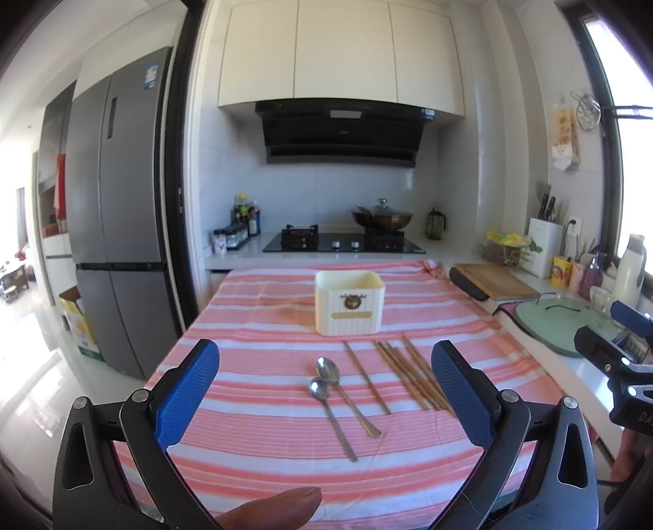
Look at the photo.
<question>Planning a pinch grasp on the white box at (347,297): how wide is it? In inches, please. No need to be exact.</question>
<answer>I'd put it at 6 inches.</answer>
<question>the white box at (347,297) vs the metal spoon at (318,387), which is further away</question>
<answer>The white box is the more distant one.</answer>
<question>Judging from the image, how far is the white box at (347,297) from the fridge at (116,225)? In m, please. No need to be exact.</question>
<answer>Straight line: 1.13 meters.</answer>
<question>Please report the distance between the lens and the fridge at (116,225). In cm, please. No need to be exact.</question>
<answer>Roughly 89 centimeters.</answer>
